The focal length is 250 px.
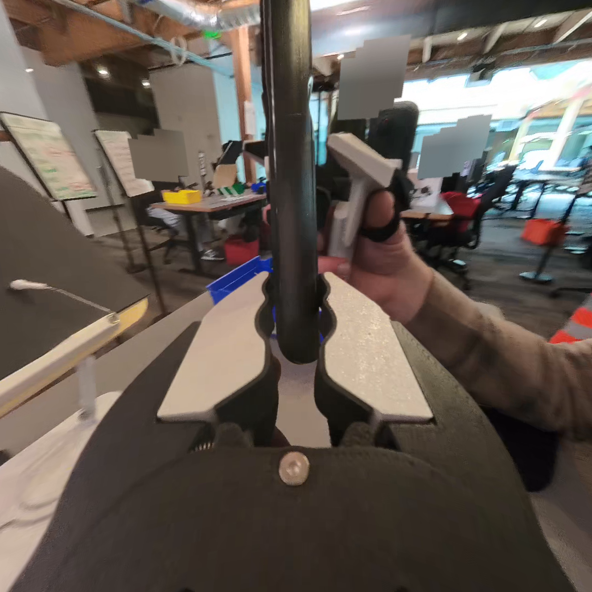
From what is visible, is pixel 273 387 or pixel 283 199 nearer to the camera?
pixel 273 387

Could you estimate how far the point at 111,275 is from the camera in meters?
0.33

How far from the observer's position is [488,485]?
0.05 metres

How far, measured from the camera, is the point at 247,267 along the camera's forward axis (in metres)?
0.66

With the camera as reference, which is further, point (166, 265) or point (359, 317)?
point (166, 265)

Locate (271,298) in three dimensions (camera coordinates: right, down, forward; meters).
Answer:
(-0.012, 0.001, 0.122)

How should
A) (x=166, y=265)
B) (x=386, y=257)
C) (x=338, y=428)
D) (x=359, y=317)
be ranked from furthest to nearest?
1. (x=166, y=265)
2. (x=386, y=257)
3. (x=359, y=317)
4. (x=338, y=428)

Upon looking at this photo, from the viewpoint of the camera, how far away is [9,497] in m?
0.28

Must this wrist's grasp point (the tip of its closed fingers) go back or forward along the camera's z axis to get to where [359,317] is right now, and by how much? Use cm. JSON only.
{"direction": "back", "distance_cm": 4.8}

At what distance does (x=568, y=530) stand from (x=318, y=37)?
4951 millimetres

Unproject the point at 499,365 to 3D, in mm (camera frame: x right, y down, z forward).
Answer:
(232, 79, 283)

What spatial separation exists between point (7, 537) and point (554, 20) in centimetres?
790.6

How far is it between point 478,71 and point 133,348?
24.269 ft

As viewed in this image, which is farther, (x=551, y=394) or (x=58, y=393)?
(x=58, y=393)

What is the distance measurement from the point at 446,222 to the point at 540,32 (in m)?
6.41

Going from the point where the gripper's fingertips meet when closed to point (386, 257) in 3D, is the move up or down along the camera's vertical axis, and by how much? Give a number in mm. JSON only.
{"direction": "up", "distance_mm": 25}

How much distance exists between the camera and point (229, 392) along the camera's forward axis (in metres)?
0.07

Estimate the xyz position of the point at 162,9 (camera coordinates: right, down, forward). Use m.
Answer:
(-1.556, -3.345, 2.899)

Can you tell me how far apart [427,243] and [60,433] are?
2647 mm

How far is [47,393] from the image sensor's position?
414mm

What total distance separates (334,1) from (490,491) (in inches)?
170.81

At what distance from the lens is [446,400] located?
0.07m

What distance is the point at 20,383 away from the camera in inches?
8.19

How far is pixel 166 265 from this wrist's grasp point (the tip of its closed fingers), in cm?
322.0

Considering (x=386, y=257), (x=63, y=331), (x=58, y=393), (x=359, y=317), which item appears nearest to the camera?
(x=359, y=317)

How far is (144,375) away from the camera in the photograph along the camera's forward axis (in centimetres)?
7.2

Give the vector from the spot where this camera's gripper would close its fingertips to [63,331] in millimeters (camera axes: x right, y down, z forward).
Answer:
(-244, 47, 117)
